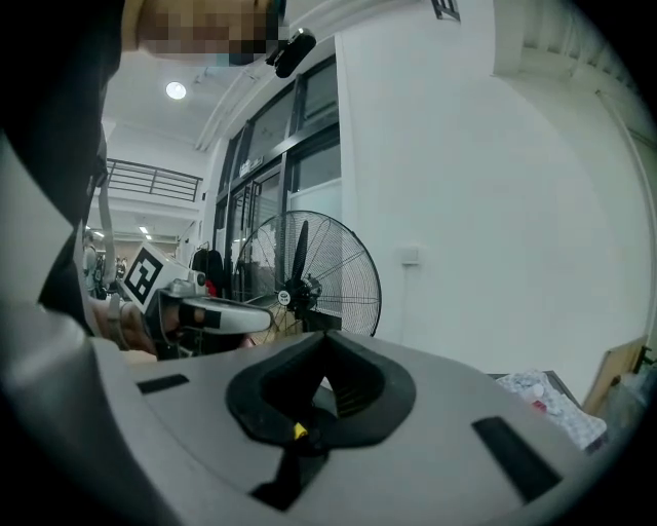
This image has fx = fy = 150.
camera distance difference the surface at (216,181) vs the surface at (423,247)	93.3 inches
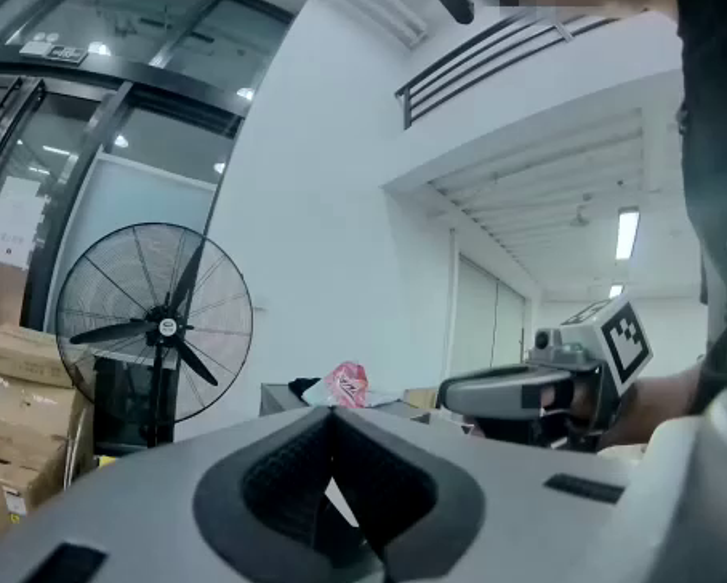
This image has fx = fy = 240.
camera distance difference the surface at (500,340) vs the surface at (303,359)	97.2 inches
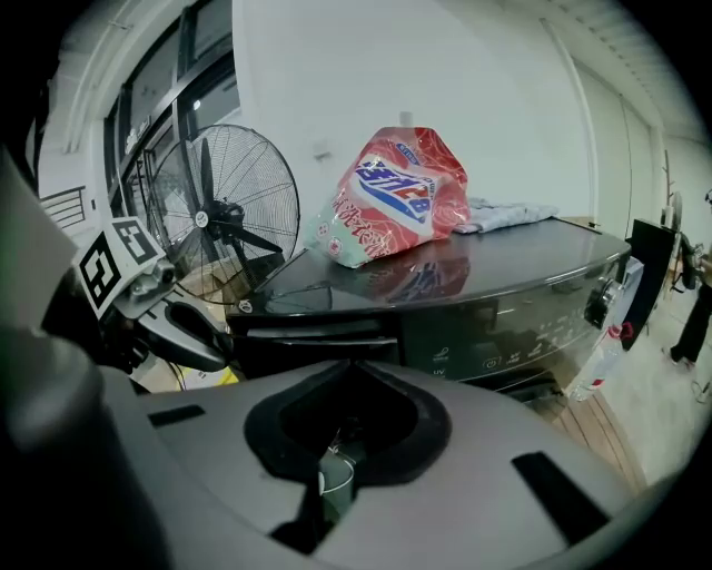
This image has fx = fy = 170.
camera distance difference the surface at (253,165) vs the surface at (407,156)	12.0 inches
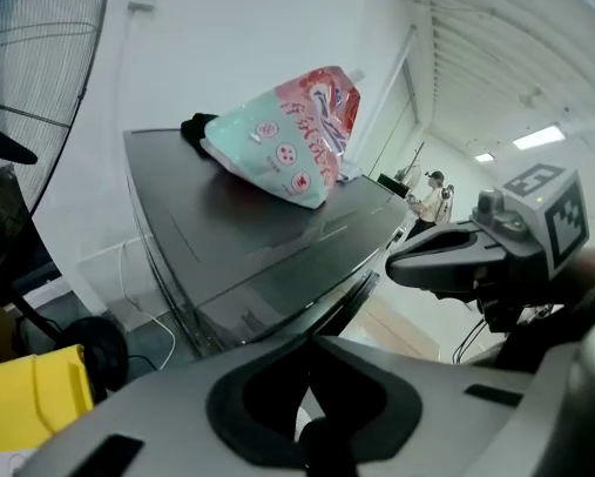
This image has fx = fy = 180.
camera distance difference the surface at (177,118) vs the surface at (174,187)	14.0 inches
